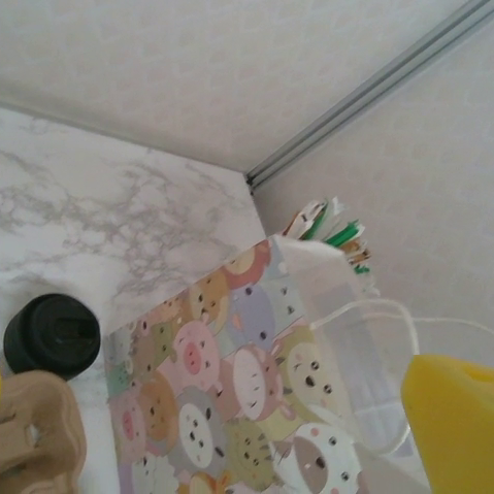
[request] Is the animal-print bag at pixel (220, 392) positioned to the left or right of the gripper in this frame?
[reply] right
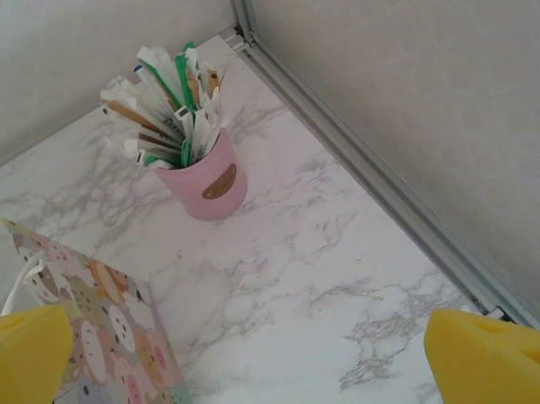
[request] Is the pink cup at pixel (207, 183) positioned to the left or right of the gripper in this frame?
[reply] left
